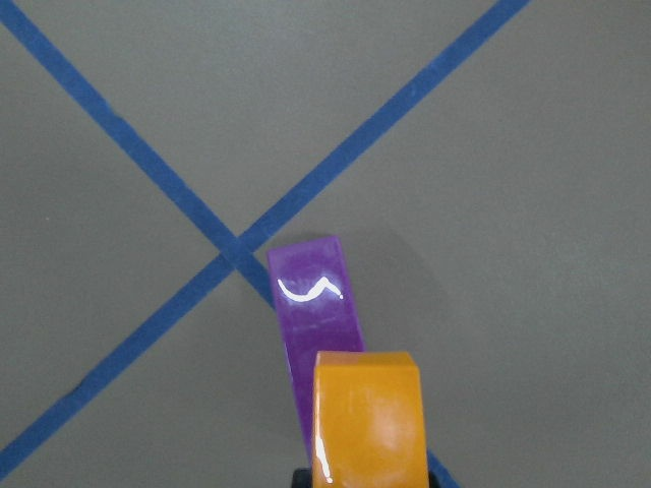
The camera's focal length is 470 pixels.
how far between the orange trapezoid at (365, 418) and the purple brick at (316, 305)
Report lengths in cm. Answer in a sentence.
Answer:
The Euclidean distance from the orange trapezoid at (365, 418) to the purple brick at (316, 305) measures 5.8 centimetres.
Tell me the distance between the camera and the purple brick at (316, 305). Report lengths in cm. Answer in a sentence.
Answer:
Seen from the camera, the purple brick at (316, 305) lies at a depth of 18.4 centimetres.
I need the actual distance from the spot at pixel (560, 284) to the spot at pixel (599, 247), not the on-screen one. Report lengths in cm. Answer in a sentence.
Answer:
A straight line from the spot at pixel (560, 284) to the spot at pixel (599, 247) would be 2.5 centimetres long.
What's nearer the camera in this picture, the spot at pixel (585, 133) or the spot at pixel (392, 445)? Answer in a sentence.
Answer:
Comparing the spot at pixel (585, 133) with the spot at pixel (392, 445), the nearer to the camera is the spot at pixel (392, 445).
